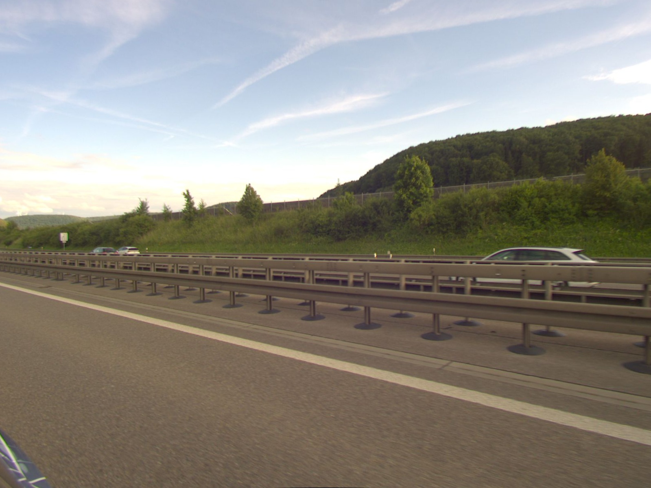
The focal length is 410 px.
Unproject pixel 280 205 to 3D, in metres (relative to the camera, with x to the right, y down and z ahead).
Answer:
(-6.59, -5.55, 60.29)

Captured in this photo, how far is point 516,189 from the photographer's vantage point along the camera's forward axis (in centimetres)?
3809

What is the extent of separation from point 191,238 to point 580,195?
49739 millimetres

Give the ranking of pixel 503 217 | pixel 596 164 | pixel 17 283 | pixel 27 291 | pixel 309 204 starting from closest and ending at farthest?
pixel 27 291, pixel 17 283, pixel 596 164, pixel 503 217, pixel 309 204

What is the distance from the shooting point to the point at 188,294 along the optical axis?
12.4 meters

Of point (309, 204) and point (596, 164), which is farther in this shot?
point (309, 204)

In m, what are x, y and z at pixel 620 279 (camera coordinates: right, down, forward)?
(3.43, 0.40, 4.71)

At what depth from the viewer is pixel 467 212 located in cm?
3780

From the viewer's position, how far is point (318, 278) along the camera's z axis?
9729mm

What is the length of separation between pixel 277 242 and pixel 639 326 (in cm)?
4729

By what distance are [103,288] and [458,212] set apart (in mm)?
33206

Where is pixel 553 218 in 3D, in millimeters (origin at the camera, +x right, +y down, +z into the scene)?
(19375, -2055, 34362)

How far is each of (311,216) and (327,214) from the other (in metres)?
2.16

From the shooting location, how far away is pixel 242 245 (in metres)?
53.7

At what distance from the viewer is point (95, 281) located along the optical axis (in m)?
17.3

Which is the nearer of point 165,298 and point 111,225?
point 165,298

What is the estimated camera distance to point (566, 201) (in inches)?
1424

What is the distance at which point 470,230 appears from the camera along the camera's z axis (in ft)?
126

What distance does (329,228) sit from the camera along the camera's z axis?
150 feet

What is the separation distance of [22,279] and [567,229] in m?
38.0

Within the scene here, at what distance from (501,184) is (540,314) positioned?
41.9m

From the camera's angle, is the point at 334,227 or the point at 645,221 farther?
the point at 334,227

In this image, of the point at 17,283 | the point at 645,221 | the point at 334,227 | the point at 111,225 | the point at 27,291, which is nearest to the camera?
the point at 27,291
